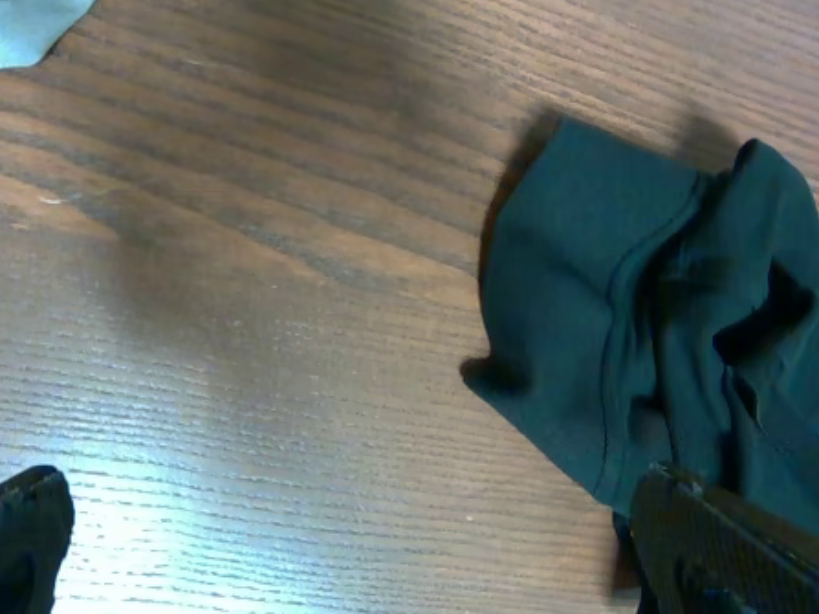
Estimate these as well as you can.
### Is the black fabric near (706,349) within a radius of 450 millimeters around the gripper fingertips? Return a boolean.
true

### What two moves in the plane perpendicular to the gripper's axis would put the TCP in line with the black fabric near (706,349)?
146 millimeters to the right, then 60 millimeters down

